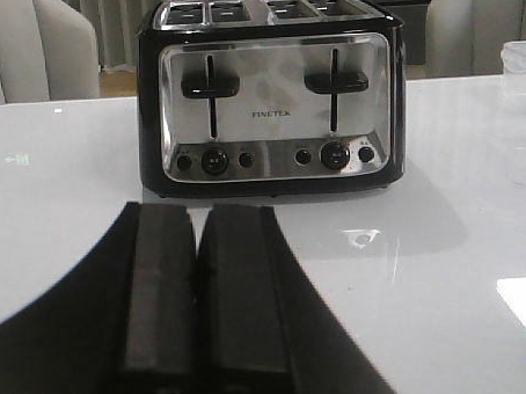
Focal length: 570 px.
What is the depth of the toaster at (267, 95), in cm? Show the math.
True size ~ 24.8 cm
Opposite edges: (138, 101), (404, 89)
Size in the image = sqrt((404 - 138)**2 + (101 - 89)**2) = 266 px
Distance from the camera = focal length * true size / size in the image = 570 * 24.8 / 266 = 53.1 cm
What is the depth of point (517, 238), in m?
0.478
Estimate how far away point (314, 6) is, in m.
0.613
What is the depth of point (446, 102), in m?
0.813
